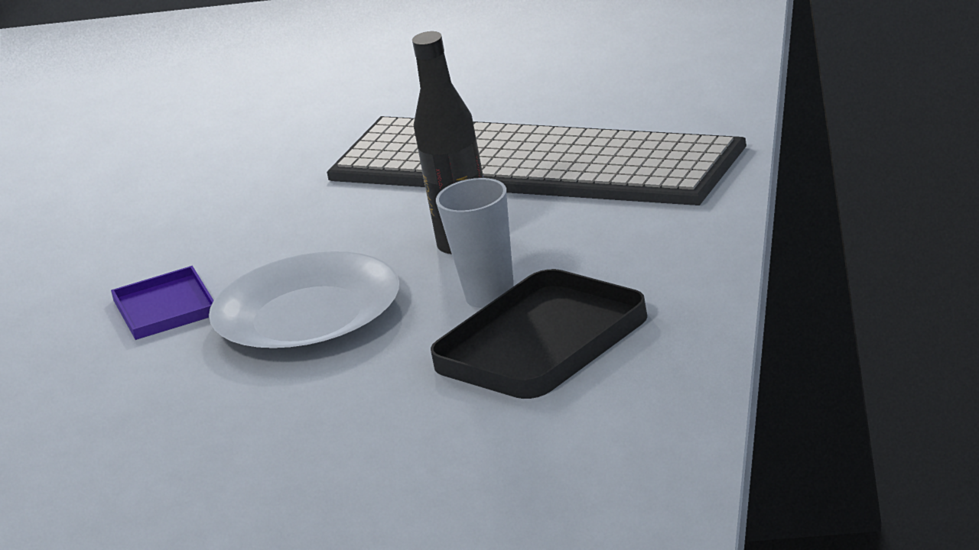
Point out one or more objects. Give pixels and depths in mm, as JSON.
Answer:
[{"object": "tray", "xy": [163, 302], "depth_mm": 3645}, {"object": "bottle", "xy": [441, 128], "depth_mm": 3571}]

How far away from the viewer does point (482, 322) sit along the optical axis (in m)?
3.486

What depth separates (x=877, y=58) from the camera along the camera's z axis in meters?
5.791

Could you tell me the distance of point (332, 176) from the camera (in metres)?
3.829

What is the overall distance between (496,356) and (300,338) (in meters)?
0.216

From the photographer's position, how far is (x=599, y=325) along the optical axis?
11.327 feet

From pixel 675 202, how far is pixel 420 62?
1.015 feet

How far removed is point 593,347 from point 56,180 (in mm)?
819

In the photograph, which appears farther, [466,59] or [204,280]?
[466,59]

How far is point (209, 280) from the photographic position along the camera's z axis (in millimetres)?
3678

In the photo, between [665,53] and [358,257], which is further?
[665,53]

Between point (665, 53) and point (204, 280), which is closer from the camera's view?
point (204, 280)

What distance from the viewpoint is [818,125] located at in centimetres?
429.8

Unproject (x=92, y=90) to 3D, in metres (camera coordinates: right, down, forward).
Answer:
(-0.461, -0.214, 4.150)

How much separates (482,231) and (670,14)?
675 millimetres

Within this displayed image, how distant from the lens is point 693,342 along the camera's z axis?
11.154 feet

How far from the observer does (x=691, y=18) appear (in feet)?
13.289

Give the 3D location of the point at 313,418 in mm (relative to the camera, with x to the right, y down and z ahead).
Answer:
(-167, 136, 3392)
